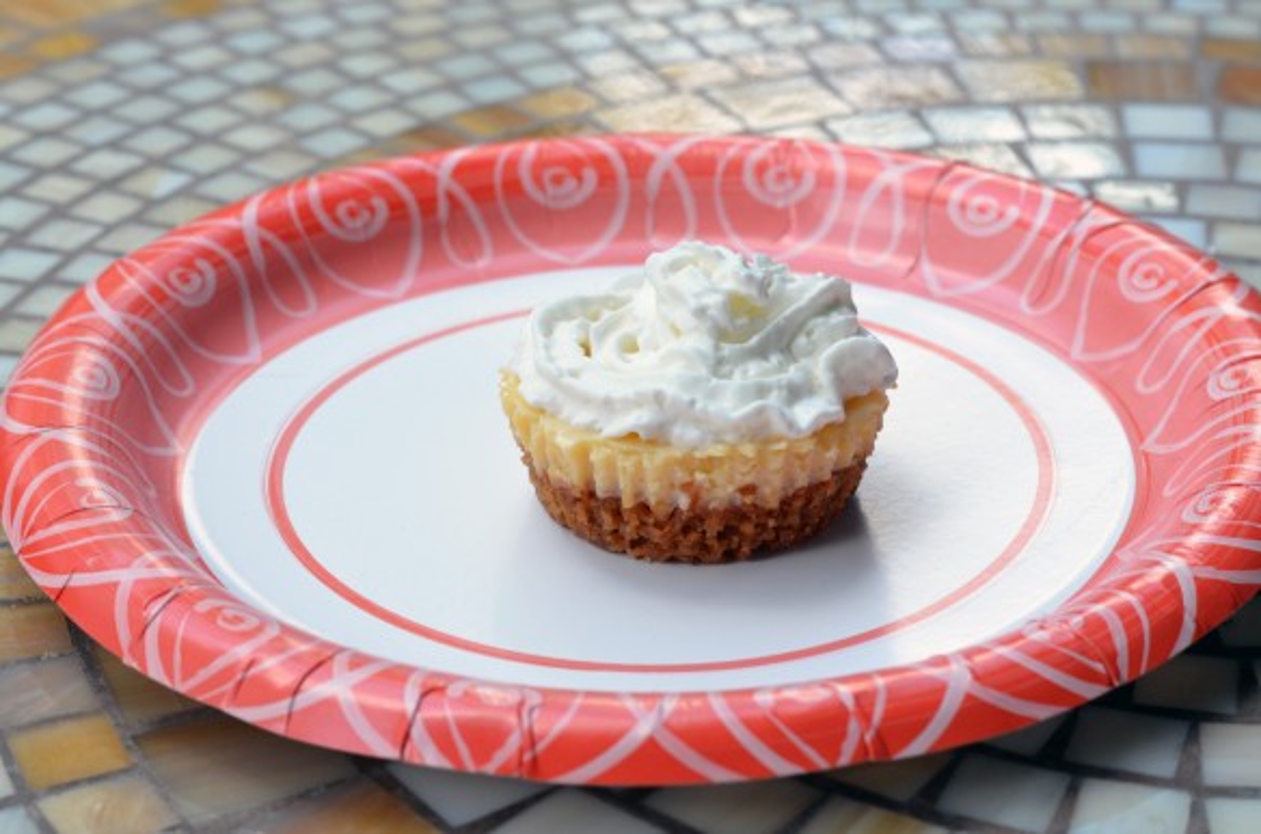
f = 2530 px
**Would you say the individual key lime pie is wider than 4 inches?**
No

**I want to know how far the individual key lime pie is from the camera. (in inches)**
It's roughly 17 inches from the lens.

